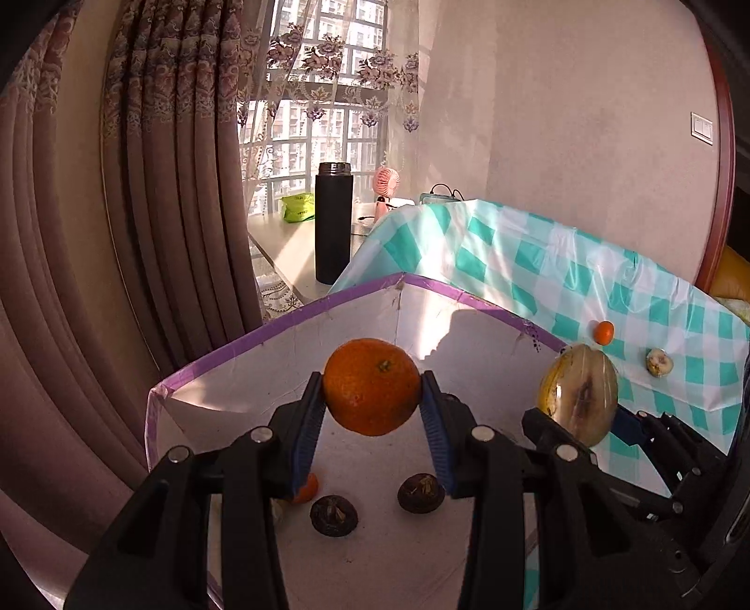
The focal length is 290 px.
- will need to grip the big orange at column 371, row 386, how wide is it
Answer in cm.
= 4
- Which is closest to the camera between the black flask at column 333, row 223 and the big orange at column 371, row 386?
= big orange
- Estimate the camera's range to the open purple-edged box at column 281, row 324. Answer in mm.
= 261
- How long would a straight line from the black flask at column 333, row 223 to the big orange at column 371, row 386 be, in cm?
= 42
